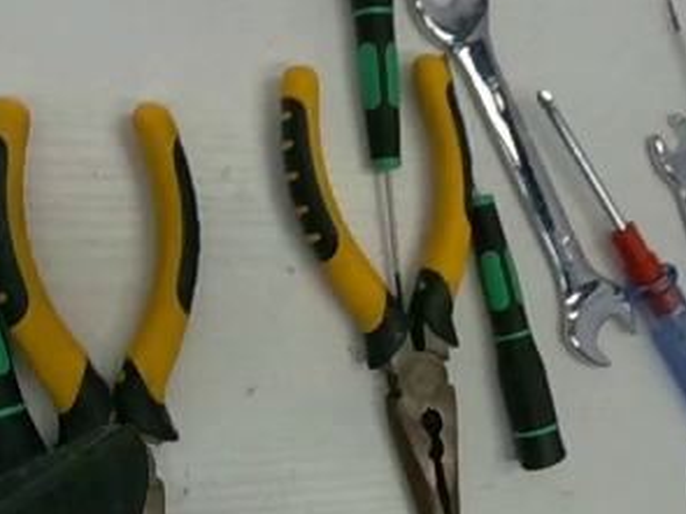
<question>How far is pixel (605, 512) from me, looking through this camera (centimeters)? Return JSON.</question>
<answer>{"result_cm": 32.6}</answer>
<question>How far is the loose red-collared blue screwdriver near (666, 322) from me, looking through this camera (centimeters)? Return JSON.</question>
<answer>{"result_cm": 33.1}</answer>
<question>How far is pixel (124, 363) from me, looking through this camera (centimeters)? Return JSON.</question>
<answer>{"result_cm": 25.9}</answer>
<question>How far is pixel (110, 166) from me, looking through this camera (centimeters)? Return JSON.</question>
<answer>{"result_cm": 26.9}</answer>
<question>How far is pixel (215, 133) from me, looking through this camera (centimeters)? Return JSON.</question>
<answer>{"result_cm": 28.1}</answer>
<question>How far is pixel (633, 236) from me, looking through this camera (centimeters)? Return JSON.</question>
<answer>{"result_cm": 32.7}</answer>
